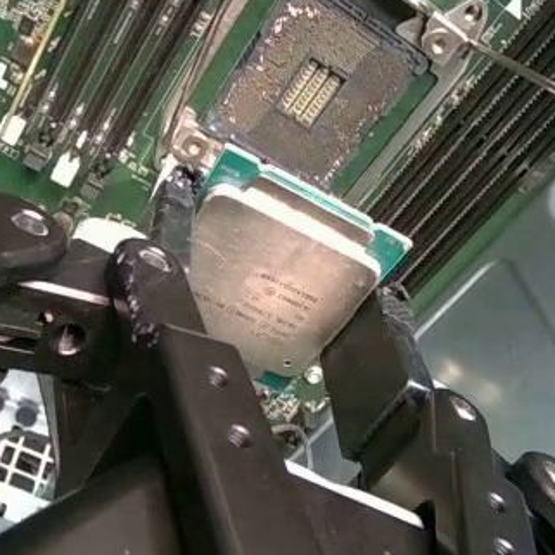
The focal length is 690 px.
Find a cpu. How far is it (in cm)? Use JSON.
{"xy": [284, 280], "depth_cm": 14.7}
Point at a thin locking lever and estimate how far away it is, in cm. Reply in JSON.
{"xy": [540, 83], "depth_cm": 22.0}
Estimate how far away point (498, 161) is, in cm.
23.5
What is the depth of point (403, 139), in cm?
23.4
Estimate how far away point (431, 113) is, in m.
0.229
